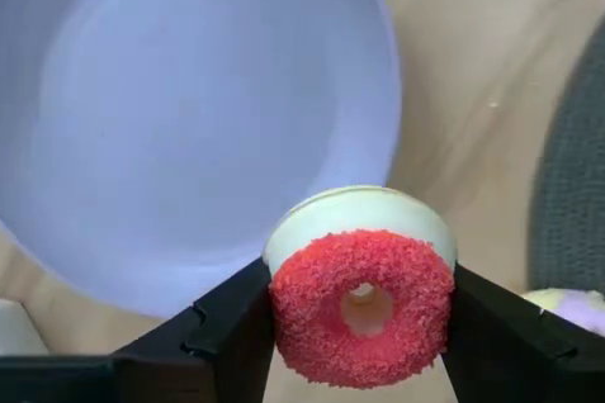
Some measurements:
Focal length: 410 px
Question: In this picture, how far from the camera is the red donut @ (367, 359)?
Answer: Roughly 0.089 metres.

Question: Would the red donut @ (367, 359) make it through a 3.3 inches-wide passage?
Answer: Yes

